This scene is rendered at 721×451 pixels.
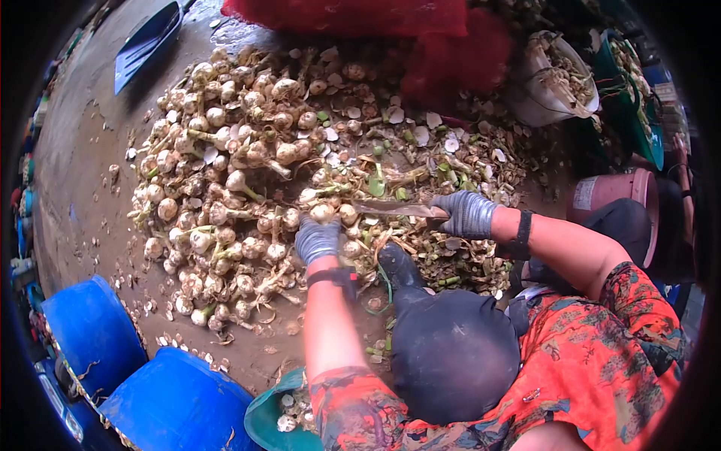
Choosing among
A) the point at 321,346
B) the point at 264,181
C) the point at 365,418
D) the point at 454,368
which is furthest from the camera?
the point at 264,181

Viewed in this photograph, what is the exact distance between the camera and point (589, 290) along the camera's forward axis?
0.222m

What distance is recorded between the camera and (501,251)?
0.357 meters

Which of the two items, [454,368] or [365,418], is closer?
[454,368]

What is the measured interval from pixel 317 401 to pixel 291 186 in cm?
46.4

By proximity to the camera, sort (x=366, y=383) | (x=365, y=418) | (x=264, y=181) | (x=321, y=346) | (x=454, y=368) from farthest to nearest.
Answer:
1. (x=264, y=181)
2. (x=321, y=346)
3. (x=366, y=383)
4. (x=365, y=418)
5. (x=454, y=368)

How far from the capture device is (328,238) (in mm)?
447

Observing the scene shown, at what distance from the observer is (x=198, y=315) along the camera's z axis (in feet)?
1.728

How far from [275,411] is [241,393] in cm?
13.2

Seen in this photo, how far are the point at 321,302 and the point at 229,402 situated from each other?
568mm

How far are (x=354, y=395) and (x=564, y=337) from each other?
0.817 feet

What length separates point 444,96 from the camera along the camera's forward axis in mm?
501

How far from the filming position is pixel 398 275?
544 mm

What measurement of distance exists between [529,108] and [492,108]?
0.123 meters

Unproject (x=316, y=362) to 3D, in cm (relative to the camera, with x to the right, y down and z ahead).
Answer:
(-6.5, 18.7, 29.8)

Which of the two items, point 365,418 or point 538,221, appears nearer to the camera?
point 365,418

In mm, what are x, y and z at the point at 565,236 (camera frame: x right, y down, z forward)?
(316, 3, 254)

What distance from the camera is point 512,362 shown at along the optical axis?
0.510ft

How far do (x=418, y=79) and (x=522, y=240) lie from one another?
429 millimetres

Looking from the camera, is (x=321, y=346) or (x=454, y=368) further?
(x=321, y=346)

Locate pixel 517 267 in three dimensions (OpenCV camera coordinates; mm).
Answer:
(471, 99, 577)

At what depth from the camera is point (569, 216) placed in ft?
1.895

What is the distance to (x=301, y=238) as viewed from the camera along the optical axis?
0.462m
